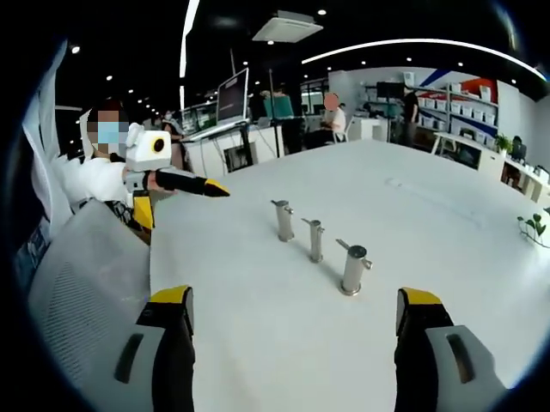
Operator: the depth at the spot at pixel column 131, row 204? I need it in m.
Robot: 0.187 m
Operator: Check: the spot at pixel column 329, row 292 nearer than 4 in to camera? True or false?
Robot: false
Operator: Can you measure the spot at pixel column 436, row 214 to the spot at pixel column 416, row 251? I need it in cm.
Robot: 14.6 cm
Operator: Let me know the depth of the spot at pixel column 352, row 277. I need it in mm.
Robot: 178 mm
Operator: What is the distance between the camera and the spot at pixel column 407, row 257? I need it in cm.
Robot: 21.8 cm
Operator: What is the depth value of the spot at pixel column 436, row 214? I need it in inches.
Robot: 11.5 in
